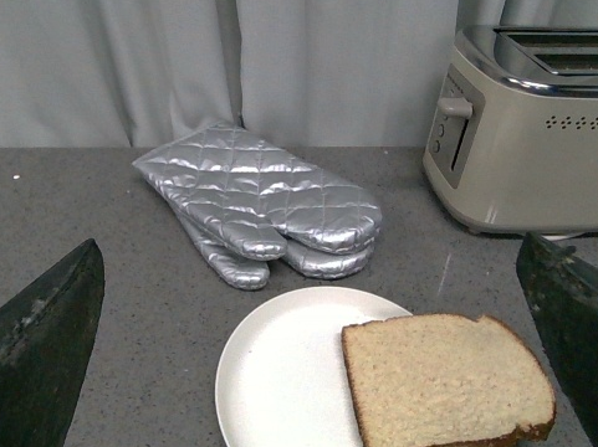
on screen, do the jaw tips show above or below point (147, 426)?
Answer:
above
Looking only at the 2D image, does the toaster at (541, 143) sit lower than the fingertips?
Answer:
no
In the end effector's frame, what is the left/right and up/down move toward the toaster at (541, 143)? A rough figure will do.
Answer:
25 centimetres right / 15 centimetres down
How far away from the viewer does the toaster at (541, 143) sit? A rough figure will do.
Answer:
46 centimetres
